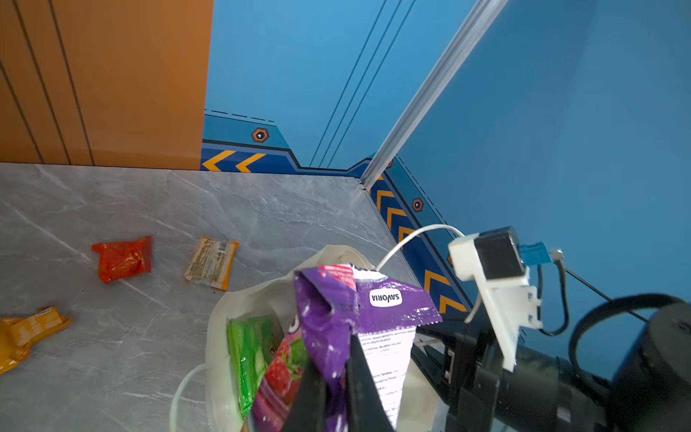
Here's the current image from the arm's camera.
Is the distance from the camera to the surface at (405, 154) smaller than the distance from the camera to the surface at (502, 179)? Answer yes or no. Answer: No
depth of the surface at (429, 234)
Use a full sentence. Answer: The surface at (429, 234) has a depth from the camera of 30.8 inches.
Find the depth of the surface at (91, 81). Use a full sentence. Answer: The surface at (91, 81) appears at a camera distance of 16.7 inches.
How far away from the viewer does the surface at (441, 34) sit? Use a full sentence. Answer: The photo places the surface at (441, 34) at a depth of 25.2 inches.
